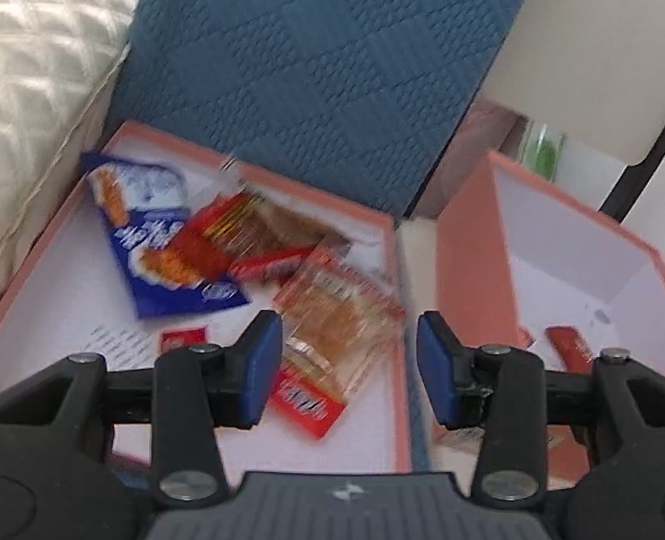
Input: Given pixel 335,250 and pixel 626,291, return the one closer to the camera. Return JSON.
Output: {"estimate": "pixel 335,250"}
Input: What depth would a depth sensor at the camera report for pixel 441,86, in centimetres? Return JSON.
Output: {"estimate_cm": 53.6}
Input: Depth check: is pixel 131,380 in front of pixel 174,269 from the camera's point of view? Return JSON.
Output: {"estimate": true}
